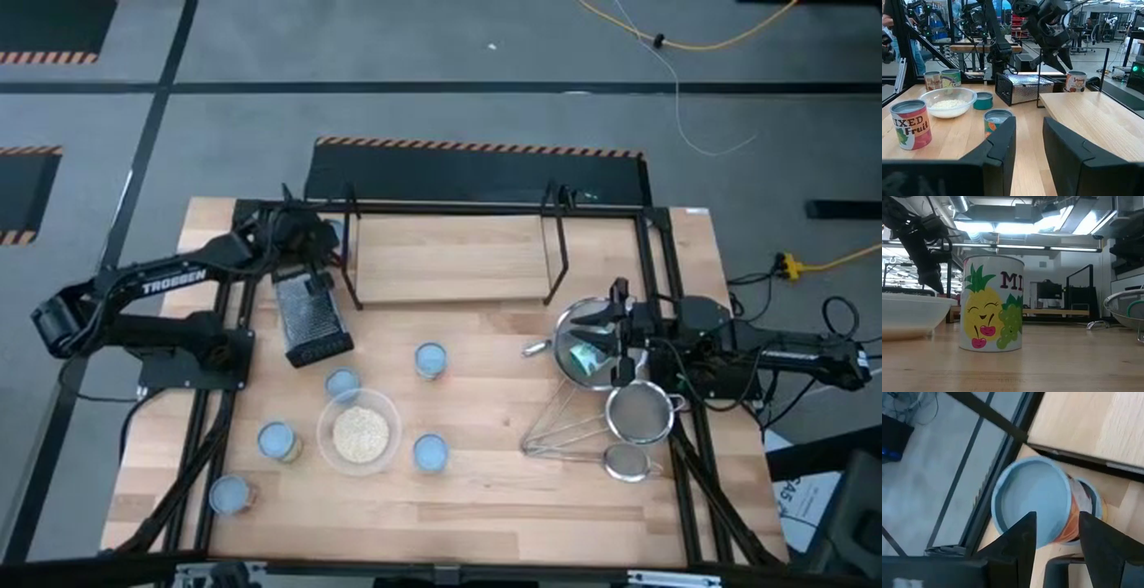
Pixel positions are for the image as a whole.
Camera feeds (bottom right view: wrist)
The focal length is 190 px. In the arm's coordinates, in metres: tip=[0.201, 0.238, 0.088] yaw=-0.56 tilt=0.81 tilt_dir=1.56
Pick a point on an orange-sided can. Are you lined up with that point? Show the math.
Orange-sided can: at (1033, 498)
Where the gripper would land if lowered straight down: (1060, 519)
Offset right in the picture ≈ -0.019 m
Offset up in the picture ≈ 0.017 m
Picture right, in the arm's axes = (cos(yaw), sin(yaw)) = (cos(-0.56), sin(-0.56)) = (0.847, -0.531)
Picture up, in the arm's axes = (-sin(yaw), cos(yaw)) = (0.531, 0.847)
Move = offset right · picture right + offset up · picture up = -0.019 · (0.847, -0.531) + 0.017 · (0.531, 0.847) = (-0.007, 0.024) m
Target = tip + move = (0.201, 0.238) + (-0.007, 0.024) = (0.194, 0.262) m
Distance to move = √((-0.007)² + 0.024²) = 0.025 m
Lined up (within 0.02 m)? 0.025 ≥ 0.02, so no
